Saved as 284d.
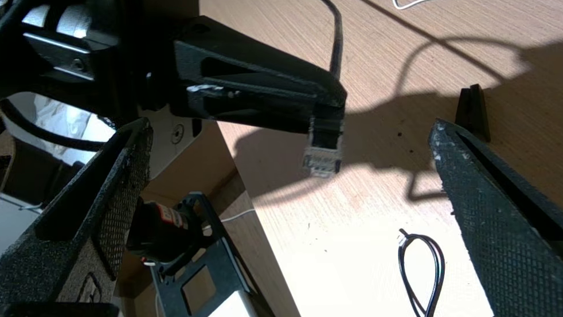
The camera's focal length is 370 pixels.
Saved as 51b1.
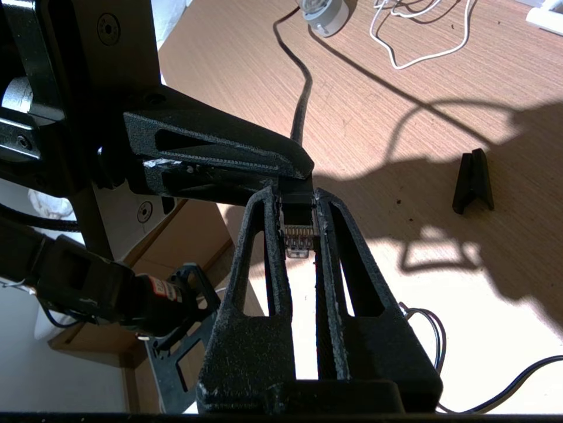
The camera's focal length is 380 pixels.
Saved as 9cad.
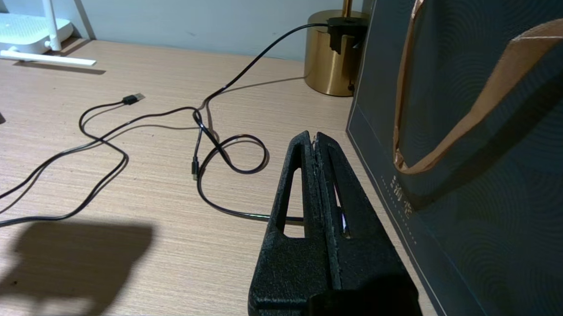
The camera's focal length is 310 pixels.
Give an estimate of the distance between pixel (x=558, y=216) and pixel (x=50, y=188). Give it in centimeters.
47.5 centimetres
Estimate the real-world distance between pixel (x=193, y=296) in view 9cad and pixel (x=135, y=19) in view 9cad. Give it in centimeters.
59.4 centimetres
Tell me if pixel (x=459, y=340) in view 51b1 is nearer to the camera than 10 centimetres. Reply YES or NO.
NO
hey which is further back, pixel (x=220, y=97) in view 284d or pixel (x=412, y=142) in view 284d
pixel (x=412, y=142) in view 284d
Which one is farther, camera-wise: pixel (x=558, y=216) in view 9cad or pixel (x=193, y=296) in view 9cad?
pixel (x=193, y=296) in view 9cad
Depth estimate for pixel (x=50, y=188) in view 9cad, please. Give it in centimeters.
37.4 centimetres
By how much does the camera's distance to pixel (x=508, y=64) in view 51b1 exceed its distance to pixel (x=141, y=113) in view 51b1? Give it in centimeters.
25.1 centimetres
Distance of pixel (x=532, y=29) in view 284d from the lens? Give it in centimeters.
36.6 centimetres
